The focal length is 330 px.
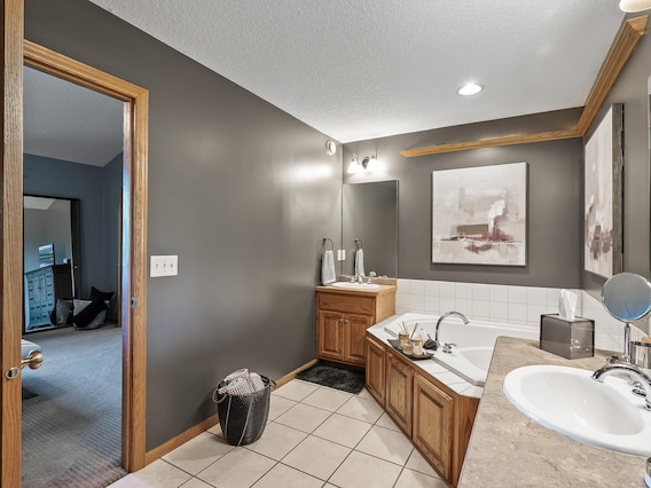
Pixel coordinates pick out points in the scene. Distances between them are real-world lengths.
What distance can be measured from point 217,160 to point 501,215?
8.64 ft

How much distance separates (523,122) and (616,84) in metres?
1.13

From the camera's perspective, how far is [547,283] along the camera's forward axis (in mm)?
3012

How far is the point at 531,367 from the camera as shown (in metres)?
1.37

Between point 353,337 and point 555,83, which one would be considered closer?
point 555,83

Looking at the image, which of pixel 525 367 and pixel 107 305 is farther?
pixel 107 305

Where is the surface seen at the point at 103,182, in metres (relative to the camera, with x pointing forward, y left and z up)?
(5.59, 3.70, 1.03)

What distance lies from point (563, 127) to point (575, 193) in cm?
60

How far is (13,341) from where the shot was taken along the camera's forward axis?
88 cm

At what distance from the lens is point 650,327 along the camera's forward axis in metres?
1.35

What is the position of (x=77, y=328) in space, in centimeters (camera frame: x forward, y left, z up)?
(493, 365, -124)

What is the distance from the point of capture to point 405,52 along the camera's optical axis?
207cm

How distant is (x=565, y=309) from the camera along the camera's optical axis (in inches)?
66.9

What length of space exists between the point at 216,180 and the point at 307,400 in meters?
1.93

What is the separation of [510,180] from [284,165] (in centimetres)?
217

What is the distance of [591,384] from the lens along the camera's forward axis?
124 centimetres

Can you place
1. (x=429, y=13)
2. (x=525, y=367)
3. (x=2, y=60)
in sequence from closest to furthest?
1. (x=2, y=60)
2. (x=525, y=367)
3. (x=429, y=13)

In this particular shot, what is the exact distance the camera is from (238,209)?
262cm

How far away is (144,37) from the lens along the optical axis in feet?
6.44

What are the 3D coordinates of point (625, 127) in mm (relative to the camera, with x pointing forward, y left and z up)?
(1782, -1665, 646)

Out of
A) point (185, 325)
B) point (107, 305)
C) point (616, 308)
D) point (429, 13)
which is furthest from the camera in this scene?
point (107, 305)

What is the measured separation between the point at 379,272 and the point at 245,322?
5.69ft

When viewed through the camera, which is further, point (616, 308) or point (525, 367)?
point (525, 367)
